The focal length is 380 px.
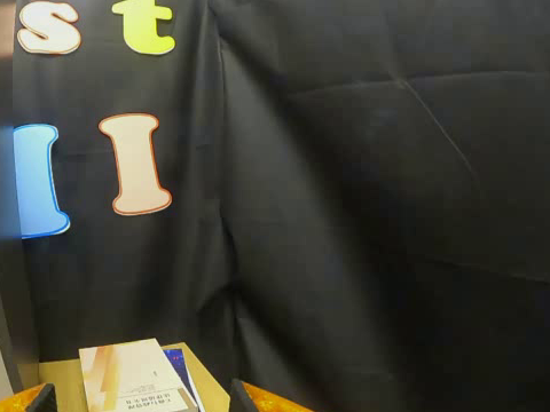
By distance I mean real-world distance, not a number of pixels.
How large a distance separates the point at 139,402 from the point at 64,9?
113.6 cm

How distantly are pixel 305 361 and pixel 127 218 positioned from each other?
64.5 centimetres

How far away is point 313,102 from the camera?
86.1 cm

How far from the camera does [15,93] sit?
2.254ft

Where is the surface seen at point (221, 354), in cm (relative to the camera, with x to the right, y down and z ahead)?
(-14.0, 52.2, 104.7)

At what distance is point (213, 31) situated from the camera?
1100mm

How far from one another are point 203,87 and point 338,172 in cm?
53.9

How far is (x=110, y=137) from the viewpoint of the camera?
2.818 feet

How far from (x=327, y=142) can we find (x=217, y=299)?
23.83 inches

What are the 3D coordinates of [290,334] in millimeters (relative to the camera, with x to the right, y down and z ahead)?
(61, 384, 932)

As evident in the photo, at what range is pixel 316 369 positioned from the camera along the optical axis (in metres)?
0.871

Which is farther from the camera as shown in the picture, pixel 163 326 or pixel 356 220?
pixel 163 326

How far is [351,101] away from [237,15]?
53.3cm

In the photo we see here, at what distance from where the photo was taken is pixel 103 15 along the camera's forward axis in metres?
0.870

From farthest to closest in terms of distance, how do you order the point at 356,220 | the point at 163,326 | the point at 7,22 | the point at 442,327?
the point at 163,326, the point at 356,220, the point at 442,327, the point at 7,22

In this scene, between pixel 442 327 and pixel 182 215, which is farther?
pixel 182 215

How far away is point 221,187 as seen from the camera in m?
1.087

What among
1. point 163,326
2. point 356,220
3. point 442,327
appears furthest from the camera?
point 163,326

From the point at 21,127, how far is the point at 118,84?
322 mm

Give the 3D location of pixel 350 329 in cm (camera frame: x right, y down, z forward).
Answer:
(19.9, 31.9, 82.3)

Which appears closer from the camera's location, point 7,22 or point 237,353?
point 7,22

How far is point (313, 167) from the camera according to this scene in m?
0.890

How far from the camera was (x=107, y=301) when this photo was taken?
2.779ft
